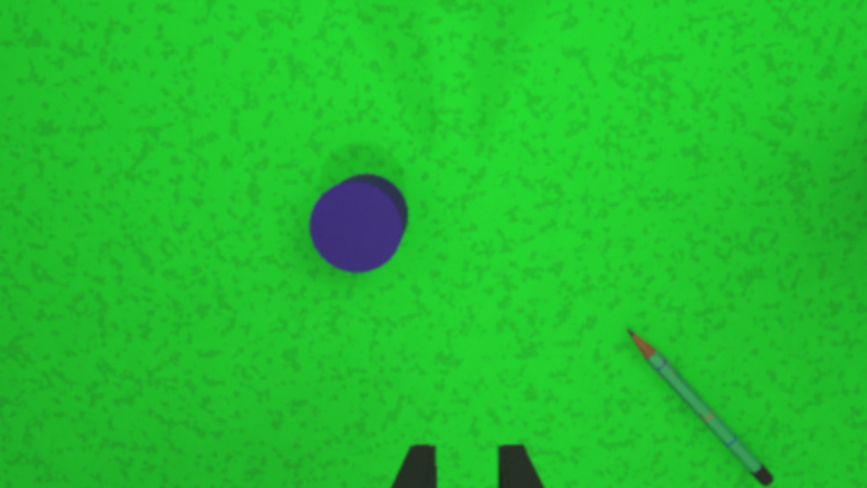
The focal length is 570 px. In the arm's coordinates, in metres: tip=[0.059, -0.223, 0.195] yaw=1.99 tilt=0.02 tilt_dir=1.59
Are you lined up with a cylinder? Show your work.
Cylinder: at (360, 224)
Going straight down, the gripper lands at: (458, 275)
Error right in the picture ≈ -0.039 m
Error up in the picture ≈ 0.032 m
Picture right, in the arm's axes = (cos(yaw), sin(yaw)) = (cos(1.99), sin(1.99)) = (-0.407, 0.913)
Picture up, in the arm's axes = (-sin(yaw), cos(yaw)) = (-0.913, -0.407)
Move = error right × picture right + error up × picture up = -0.039 × (-0.407, 0.913) + 0.032 × (-0.913, -0.407) = (-0.013, -0.049) m
Target = tip + move = (0.059, -0.223) + (-0.013, -0.049) = (0.046, -0.272) m
Distance to move = √((-0.013)² + (-0.049)²) = 0.051 m
Lined up (within 0.02 m)? 0.051 ≥ 0.02, so no
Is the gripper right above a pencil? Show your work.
Pencil: at (702, 410)
Going straight down, the gripper lands at: (458, 275)
Error right in the picture ≈ 0.117 m
Error up in the picture ≈ -0.069 m
Picture right, in the arm's axes = (cos(yaw), sin(yaw)) = (cos(1.99), sin(1.99)) = (-0.407, 0.913)
Picture up, in the arm's axes = (-sin(yaw), cos(yaw)) = (-0.913, -0.407)
Move = error right × picture right + error up × picture up = 0.117 × (-0.407, 0.913) + (-0.069) × (-0.913, -0.407) = (0.015, 0.135) m
Target = tip + move = (0.059, -0.223) + (0.015, 0.135) = (0.074, -0.088) m
Distance to move = √(0.015² + 0.135²) = 0.136 m
Lined up (within 0.02 m)? 0.136 ≥ 0.02, so no
